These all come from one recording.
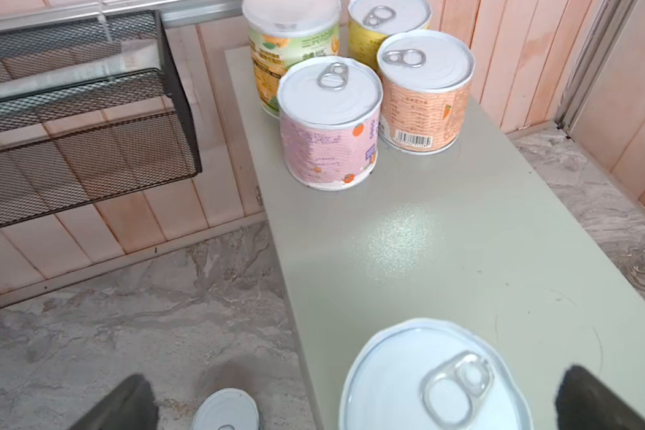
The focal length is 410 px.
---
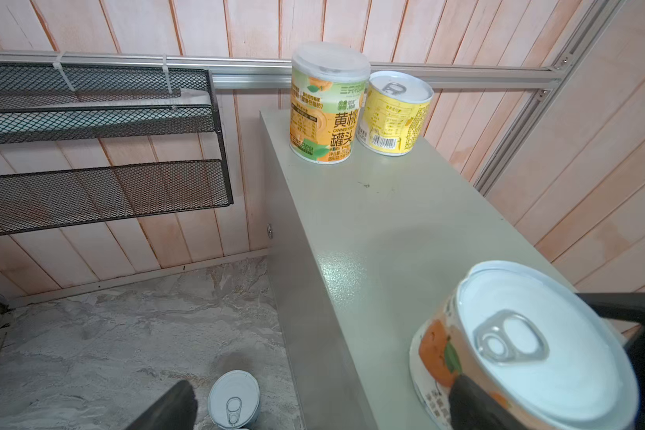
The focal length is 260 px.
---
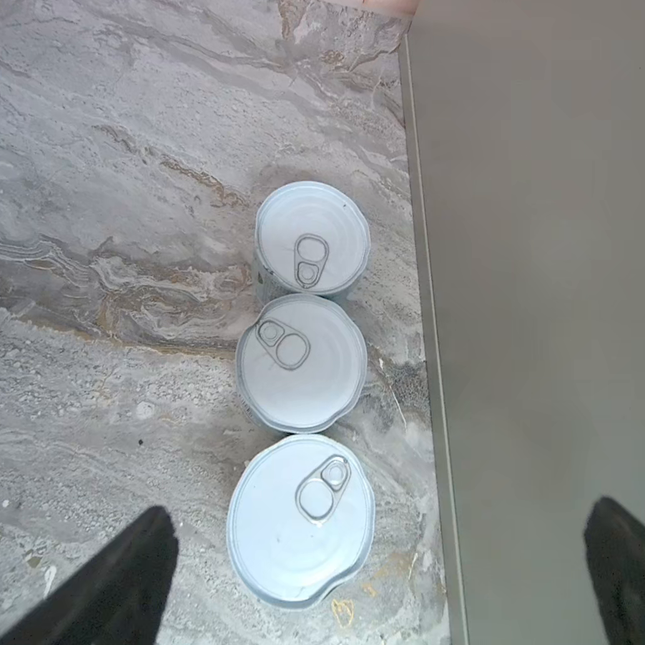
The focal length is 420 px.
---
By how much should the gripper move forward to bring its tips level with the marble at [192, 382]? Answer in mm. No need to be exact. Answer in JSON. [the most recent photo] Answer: {"estimate_mm": 161}
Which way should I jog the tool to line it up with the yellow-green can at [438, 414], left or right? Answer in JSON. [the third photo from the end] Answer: {"estimate": "right"}
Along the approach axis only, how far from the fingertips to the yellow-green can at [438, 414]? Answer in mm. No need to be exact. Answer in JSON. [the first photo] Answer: {"estimate_mm": 42}
